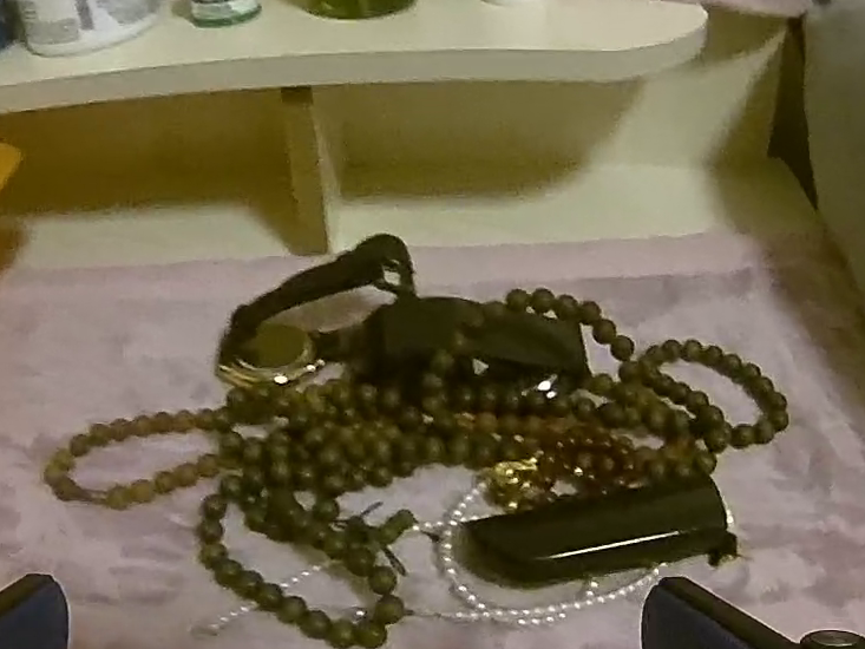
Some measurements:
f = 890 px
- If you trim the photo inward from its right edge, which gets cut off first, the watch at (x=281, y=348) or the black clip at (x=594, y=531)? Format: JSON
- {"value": "the black clip"}
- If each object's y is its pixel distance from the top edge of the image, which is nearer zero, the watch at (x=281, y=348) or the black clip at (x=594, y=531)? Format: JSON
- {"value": "the watch"}
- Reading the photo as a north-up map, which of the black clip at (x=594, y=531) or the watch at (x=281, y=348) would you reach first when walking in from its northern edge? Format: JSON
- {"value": "the watch"}
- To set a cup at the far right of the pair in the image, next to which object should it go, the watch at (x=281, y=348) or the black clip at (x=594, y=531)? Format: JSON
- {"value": "the black clip"}
